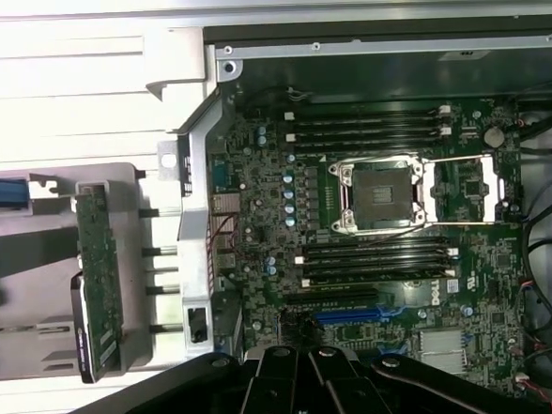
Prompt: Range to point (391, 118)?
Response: 35.7 cm

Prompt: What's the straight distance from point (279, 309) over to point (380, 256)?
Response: 11.2 cm

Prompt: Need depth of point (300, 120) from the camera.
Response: 35.2 cm

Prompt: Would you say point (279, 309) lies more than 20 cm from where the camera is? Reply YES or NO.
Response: YES

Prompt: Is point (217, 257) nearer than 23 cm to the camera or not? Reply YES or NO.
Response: NO

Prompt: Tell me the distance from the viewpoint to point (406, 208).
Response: 35.9 cm

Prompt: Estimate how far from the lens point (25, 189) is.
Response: 33.0 cm

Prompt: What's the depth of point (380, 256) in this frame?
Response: 36.0 cm

